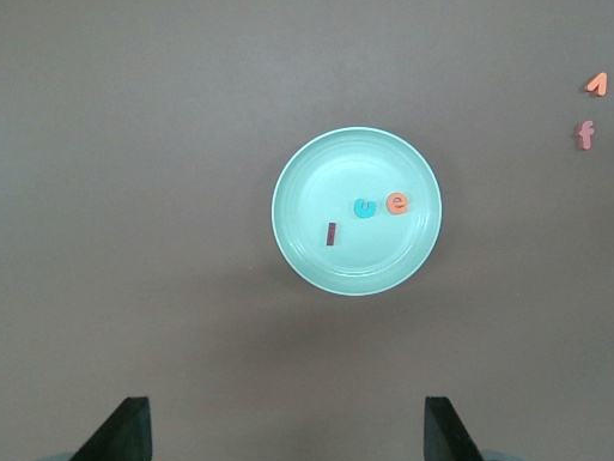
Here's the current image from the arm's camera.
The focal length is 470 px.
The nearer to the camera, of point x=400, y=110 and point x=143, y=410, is point x=143, y=410.
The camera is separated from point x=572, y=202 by 555 millimeters.
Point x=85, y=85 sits 544 millimeters from the camera.
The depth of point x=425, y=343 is 589 millimeters.
